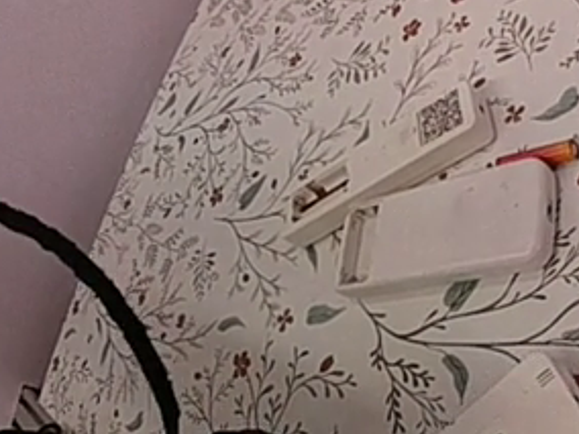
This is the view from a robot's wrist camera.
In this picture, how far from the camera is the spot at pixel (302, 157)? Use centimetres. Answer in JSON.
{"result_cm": 48.9}
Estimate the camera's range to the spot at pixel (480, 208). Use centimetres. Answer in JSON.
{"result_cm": 32.0}
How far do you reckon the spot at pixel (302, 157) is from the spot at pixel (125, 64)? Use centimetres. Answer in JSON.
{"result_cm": 40.0}
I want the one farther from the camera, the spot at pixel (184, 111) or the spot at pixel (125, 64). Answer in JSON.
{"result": "spot at pixel (125, 64)"}
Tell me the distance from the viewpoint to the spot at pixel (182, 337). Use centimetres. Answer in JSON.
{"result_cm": 51.7}
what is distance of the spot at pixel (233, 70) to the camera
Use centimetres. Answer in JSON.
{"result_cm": 63.8}
